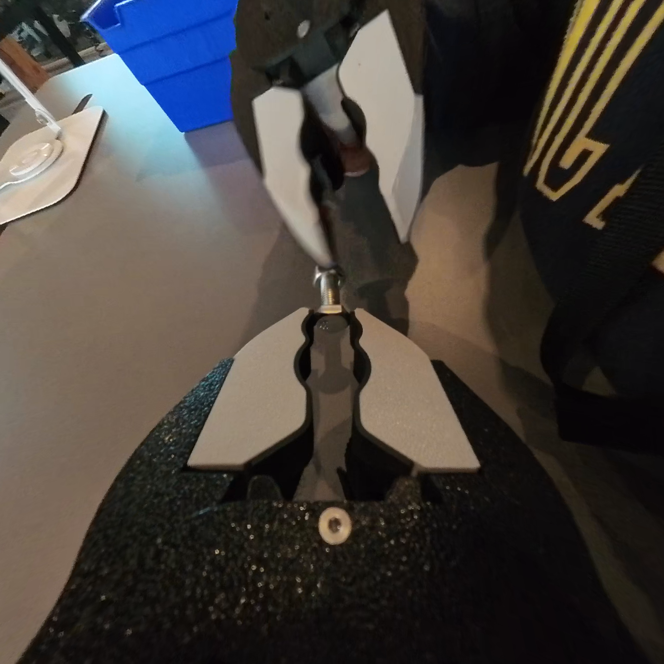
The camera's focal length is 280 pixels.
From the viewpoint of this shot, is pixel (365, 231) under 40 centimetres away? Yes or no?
yes
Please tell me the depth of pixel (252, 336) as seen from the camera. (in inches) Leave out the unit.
7.3
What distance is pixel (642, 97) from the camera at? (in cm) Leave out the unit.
7.7
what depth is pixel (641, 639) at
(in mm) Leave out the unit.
95
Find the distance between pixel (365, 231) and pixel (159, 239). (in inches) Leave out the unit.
7.5
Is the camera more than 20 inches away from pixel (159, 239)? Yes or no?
no
